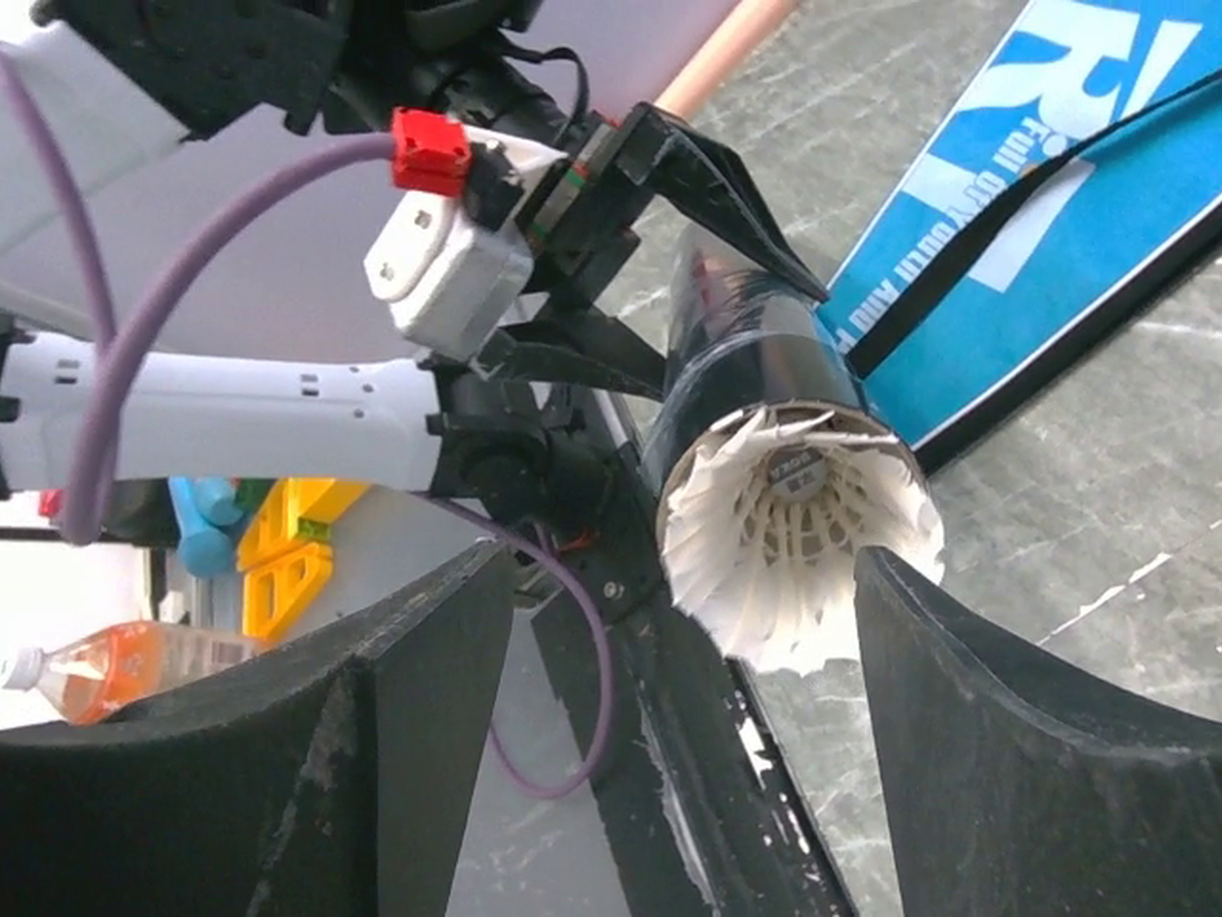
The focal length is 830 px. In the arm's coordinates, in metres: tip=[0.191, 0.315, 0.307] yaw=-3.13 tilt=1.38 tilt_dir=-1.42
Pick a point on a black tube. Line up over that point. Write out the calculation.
Black tube: pixel (755, 358)
Where the gripper would land: (1087, 739)
Gap right in the image ≈ -0.013 m
Gap up in the image ≈ 0.072 m
Image right, in the arm's axes = (cos(yaw), sin(yaw)) = (cos(-3.13), sin(-3.13)) = (-1.000, -0.012)
Image up, in the arm's axes = (-sin(yaw), cos(yaw)) = (0.012, -1.000)
Move = gap right × image right + gap up × image up = -0.013 × (-1.000, -0.012) + 0.072 × (0.012, -1.000) = (0.014, -0.072) m
Goal = tip + move = (0.191, 0.315) + (0.014, -0.072) = (0.205, 0.243) m
Distance to move = √(0.014² + (-0.072)²) = 0.073 m
Lined up to begin with (within 0.02 m)? 0.073 ≥ 0.02, so no
